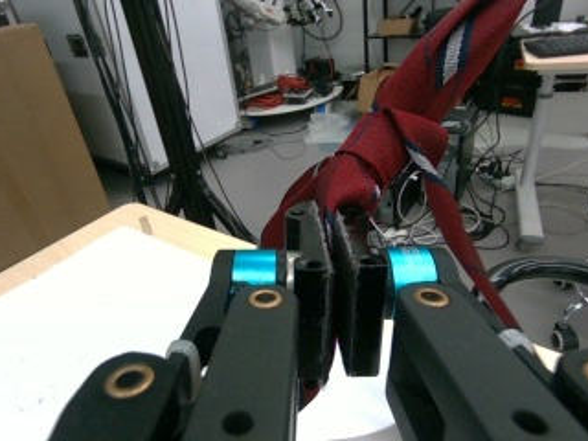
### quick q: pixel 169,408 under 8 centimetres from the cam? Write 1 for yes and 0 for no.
1

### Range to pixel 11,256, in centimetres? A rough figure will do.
168 centimetres.

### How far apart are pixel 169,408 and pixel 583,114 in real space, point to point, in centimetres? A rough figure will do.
179 centimetres.

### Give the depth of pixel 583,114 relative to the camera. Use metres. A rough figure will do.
1.44 metres.

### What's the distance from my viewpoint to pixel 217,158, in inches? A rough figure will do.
95 inches.

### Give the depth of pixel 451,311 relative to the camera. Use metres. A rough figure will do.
0.06 metres.

